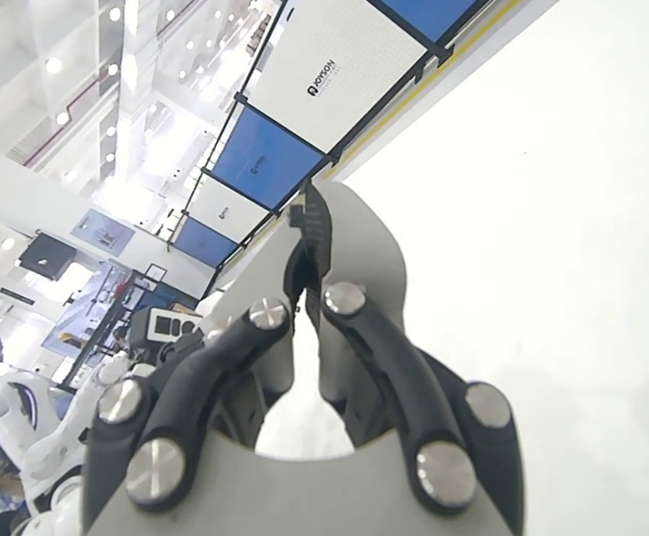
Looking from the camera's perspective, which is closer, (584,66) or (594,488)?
(594,488)

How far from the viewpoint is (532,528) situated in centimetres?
20.5

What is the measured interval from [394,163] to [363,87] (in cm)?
233.7

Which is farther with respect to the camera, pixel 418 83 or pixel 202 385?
pixel 418 83

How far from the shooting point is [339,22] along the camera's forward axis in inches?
87.58

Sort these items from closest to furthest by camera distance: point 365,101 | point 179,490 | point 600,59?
1. point 179,490
2. point 600,59
3. point 365,101

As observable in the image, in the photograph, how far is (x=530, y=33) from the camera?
403mm

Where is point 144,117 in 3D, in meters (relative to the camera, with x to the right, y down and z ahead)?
(-3.345, -2.854, 6.622)

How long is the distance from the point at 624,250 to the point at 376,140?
8.317 feet

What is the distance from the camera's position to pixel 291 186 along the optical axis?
12.105 feet

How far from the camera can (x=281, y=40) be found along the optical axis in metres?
2.42

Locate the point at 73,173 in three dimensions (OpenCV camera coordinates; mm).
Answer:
(-4502, -1724, 6415)

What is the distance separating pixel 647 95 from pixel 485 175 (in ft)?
0.44

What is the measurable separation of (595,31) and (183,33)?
8.00 meters

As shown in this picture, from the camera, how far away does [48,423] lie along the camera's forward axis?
1.44 meters

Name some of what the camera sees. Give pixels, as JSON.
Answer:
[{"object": "ribbed black strip", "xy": [297, 216]}]

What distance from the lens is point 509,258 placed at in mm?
293

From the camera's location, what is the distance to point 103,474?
67 mm
